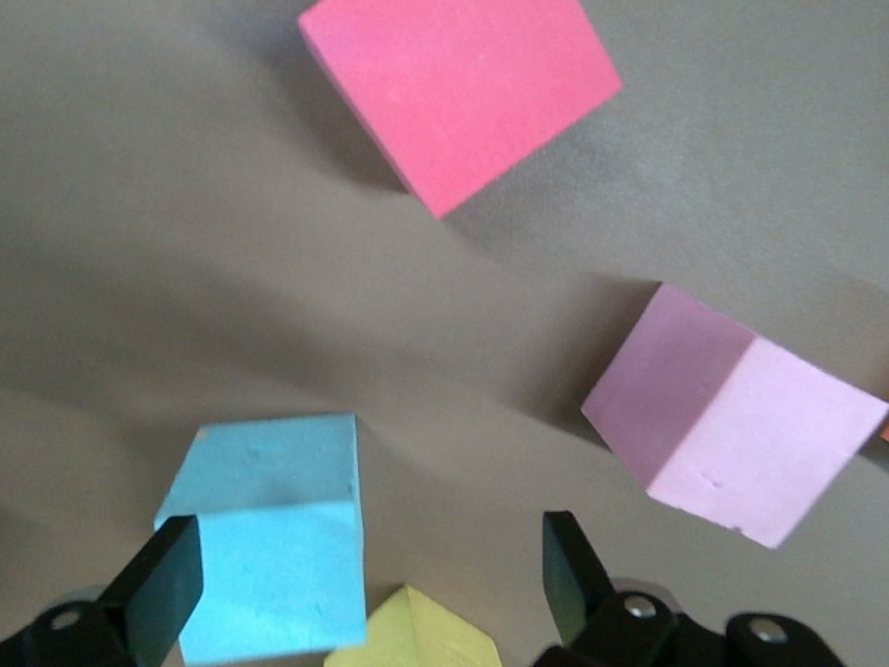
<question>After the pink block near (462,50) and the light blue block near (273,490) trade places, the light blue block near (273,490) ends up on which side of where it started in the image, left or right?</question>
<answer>right</answer>
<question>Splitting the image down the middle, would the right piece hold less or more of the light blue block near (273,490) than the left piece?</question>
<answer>less</answer>
